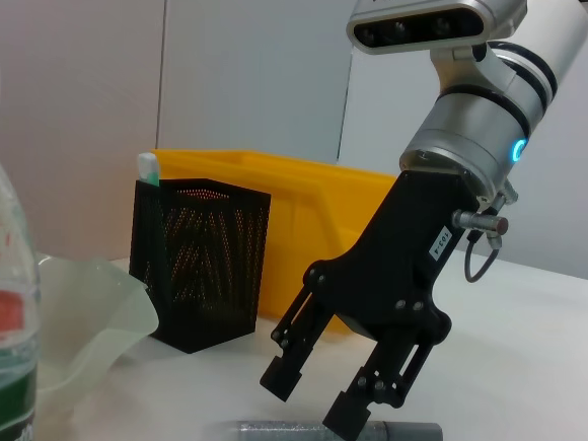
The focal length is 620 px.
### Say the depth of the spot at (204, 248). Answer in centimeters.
I'd say 41.5 centimeters.

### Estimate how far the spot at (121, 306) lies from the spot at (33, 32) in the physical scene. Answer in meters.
Straight line: 0.267 meters.

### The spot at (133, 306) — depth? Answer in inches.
About 14.4 inches.

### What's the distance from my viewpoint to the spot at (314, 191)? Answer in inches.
18.4 inches from the camera.

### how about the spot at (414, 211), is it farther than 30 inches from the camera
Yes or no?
No.

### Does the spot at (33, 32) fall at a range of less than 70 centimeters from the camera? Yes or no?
Yes.

